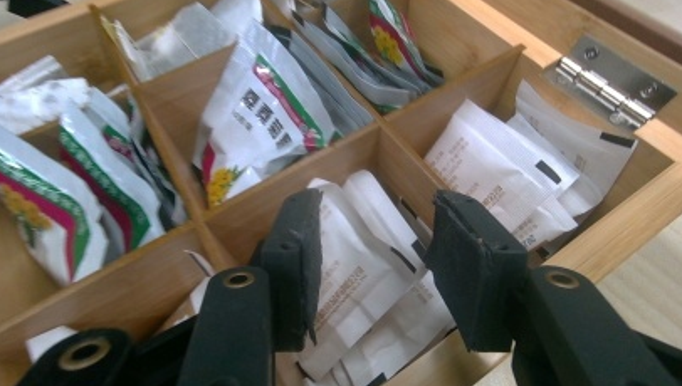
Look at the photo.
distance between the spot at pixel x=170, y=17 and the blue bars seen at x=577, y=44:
not in this picture
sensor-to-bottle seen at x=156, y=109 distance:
no bottle in view
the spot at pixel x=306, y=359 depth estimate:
13.1 cm
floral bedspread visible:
N
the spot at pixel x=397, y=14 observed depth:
16.3 cm
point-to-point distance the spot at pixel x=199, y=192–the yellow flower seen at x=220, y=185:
1.1 cm
